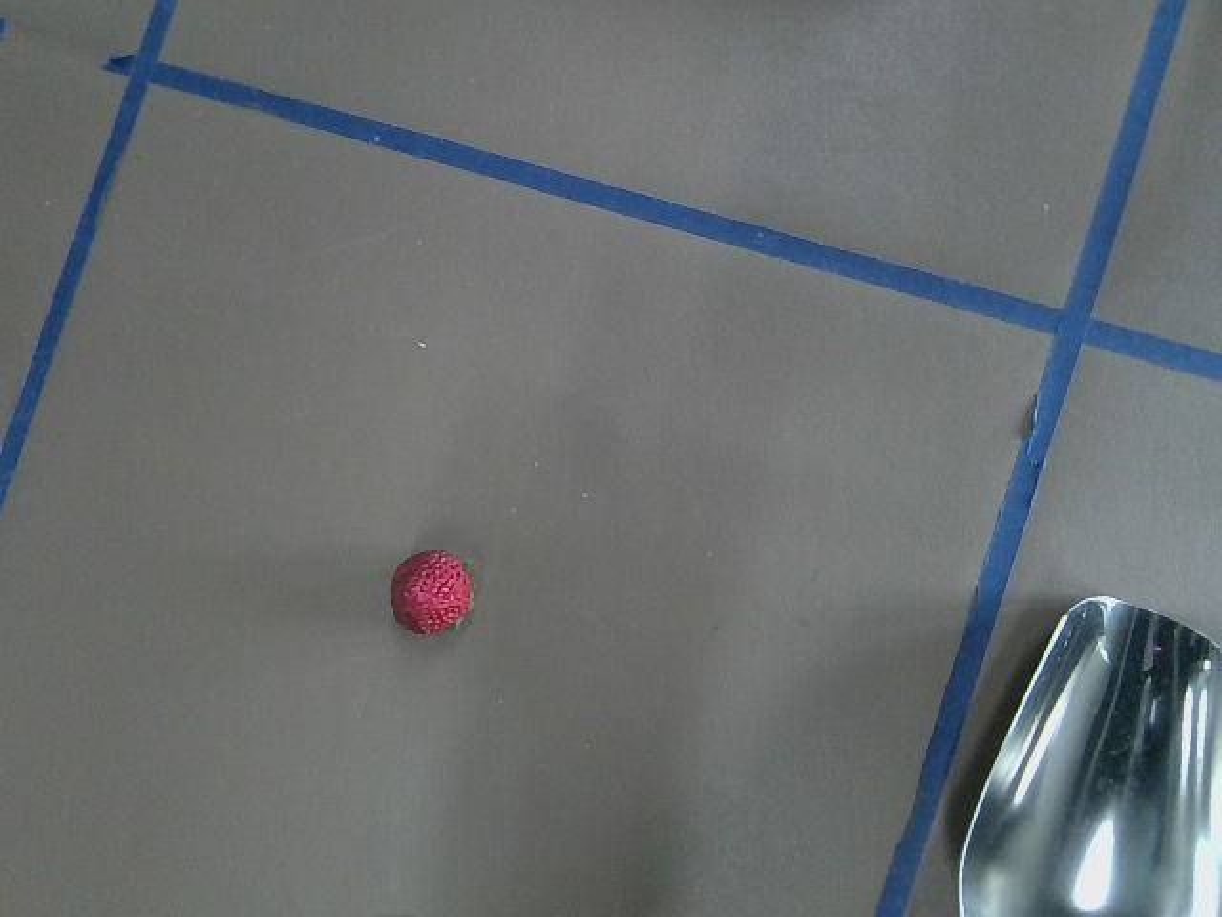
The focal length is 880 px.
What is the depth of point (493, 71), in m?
0.365
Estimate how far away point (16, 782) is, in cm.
36.8
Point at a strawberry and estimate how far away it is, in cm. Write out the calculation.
Position in the image: (430, 587)
Edge pixels: (432, 551), (432, 633)
Apparent size = 633 − 551 = 82 px
Real size ≈ 3.1 cm
Distance = focal length × real size ÷ apparent size = 880 × 3.1 ÷ 82 = 33.3 cm
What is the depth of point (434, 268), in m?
0.363
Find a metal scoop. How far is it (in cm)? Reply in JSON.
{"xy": [1096, 822], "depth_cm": 30.7}
